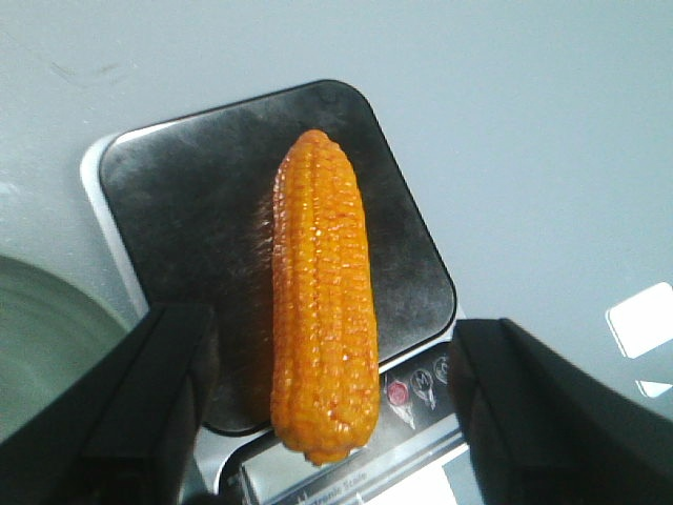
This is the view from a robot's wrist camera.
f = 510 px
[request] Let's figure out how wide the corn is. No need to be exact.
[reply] 0.04 m
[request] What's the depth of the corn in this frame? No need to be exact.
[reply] 0.20 m
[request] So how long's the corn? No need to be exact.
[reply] 0.13 m
